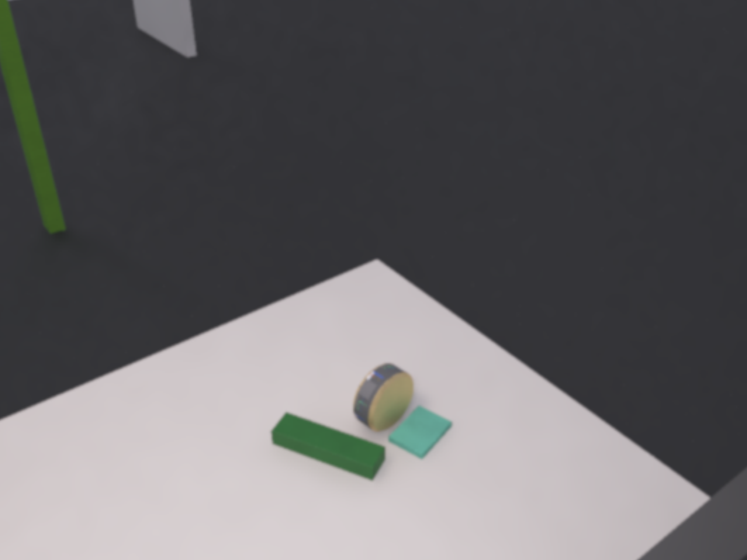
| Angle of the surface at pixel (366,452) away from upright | 90° |
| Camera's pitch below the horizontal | 35° |
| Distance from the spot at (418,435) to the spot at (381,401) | 7 centimeters |
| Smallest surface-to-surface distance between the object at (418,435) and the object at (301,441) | 3 centimeters |
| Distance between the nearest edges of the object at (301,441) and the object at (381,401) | 2 centimeters |
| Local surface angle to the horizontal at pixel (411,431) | 0° |
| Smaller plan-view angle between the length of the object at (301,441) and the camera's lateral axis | 25° |
